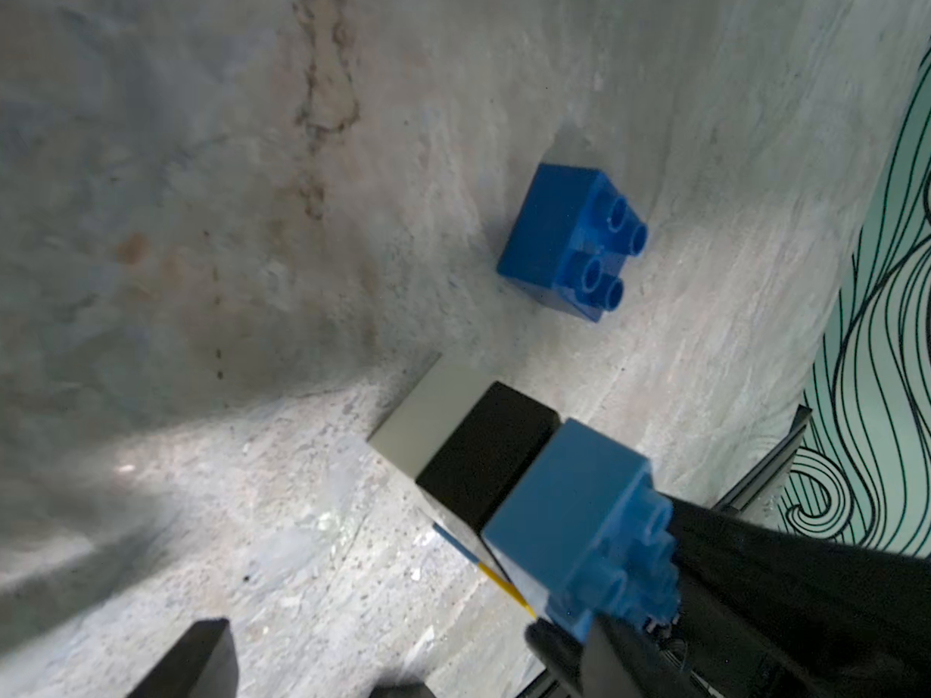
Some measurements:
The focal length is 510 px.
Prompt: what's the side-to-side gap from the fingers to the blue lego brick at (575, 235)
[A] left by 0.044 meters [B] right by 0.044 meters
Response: B

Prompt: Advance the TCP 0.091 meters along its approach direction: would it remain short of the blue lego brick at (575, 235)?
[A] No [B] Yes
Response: A

